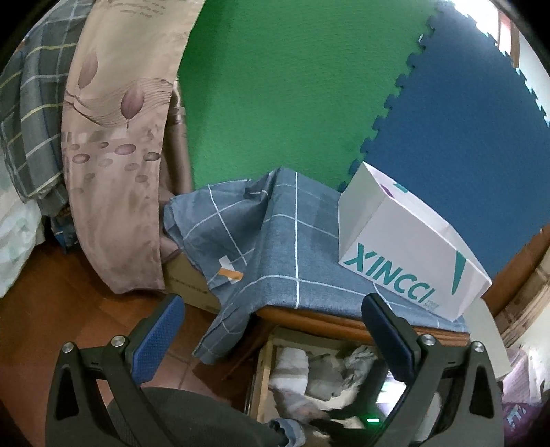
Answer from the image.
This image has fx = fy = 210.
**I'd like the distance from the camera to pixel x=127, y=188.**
414 mm

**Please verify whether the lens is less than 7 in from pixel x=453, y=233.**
no

